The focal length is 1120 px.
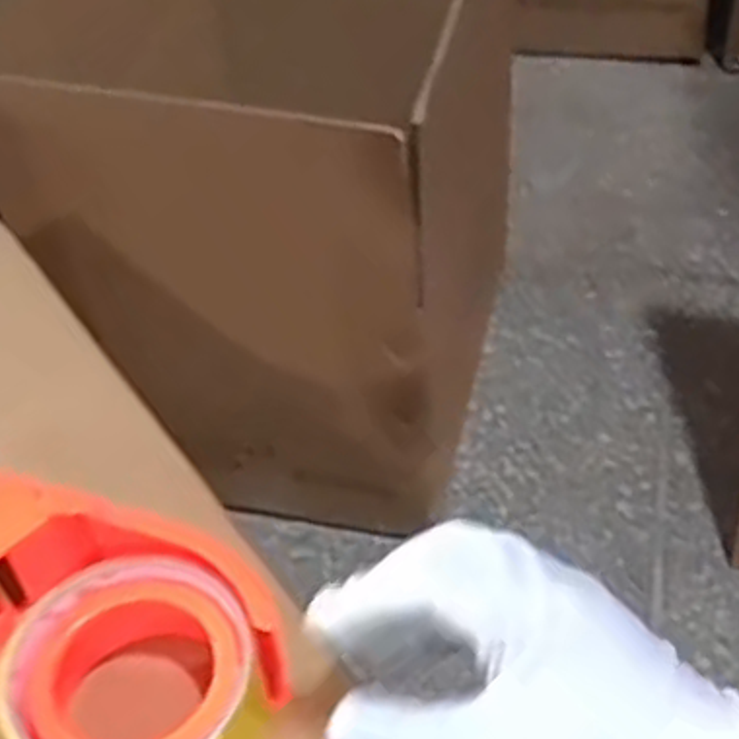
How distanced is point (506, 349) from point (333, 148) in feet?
1.682

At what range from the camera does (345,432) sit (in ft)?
2.907

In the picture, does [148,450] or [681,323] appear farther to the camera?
[681,323]

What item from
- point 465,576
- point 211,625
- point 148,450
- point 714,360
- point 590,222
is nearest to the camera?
point 465,576

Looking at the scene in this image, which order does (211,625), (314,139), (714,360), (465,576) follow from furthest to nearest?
(714,360) > (314,139) > (211,625) > (465,576)

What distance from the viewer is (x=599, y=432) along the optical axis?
105.0 cm

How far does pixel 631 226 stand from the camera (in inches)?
48.36

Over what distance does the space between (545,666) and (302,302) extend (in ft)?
1.491

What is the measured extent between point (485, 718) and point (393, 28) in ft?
2.730

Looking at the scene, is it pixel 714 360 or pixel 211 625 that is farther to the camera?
pixel 714 360

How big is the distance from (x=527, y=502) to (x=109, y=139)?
496 millimetres

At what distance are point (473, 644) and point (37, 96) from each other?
499 mm

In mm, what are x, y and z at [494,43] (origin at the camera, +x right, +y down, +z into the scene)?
(118, -306, 1052)

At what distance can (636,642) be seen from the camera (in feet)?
1.194

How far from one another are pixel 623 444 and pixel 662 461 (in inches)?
1.56

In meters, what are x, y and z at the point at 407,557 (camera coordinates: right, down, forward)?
(0.013, 0.062, 0.374)

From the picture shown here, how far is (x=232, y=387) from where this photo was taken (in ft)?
2.970

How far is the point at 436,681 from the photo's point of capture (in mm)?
350

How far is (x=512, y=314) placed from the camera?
1.151 meters

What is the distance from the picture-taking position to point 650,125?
130.5 centimetres

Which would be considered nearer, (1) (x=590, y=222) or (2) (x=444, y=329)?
(2) (x=444, y=329)

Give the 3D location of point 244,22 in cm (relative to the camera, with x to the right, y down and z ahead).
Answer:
(-11.7, -32.5, 106.5)

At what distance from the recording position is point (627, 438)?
1.040m
